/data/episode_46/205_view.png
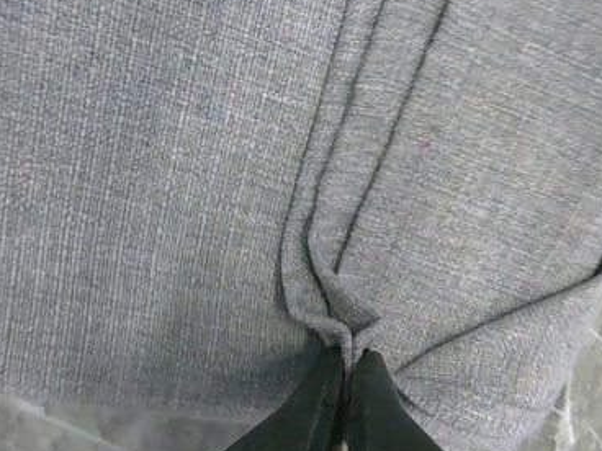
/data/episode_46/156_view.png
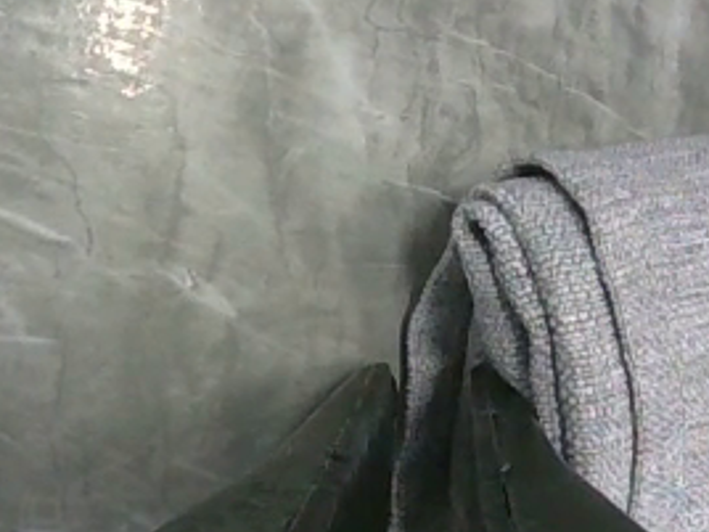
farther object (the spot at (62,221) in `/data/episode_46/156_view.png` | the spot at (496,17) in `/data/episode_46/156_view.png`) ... the spot at (496,17) in `/data/episode_46/156_view.png`
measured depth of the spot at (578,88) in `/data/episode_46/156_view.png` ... 0.160 meters
